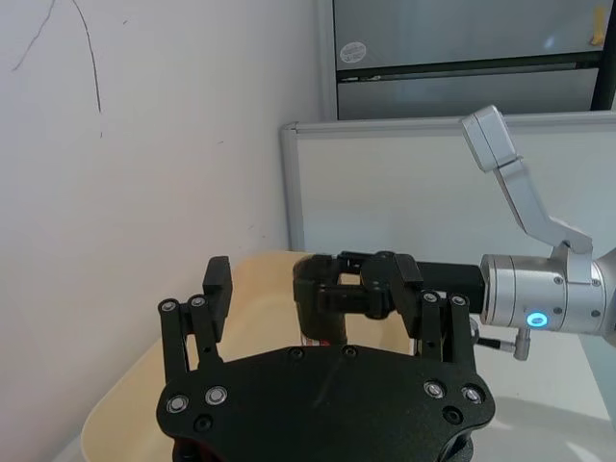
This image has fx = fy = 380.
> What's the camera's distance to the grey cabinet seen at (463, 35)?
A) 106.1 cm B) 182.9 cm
A)
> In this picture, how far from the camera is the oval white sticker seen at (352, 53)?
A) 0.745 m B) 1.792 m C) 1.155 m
C)
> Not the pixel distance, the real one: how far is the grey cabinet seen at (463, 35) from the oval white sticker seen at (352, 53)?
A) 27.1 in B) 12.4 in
B)
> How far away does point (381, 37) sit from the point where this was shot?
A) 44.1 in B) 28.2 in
A)
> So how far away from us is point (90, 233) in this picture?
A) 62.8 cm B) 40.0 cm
B)
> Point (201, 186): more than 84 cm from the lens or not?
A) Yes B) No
B)
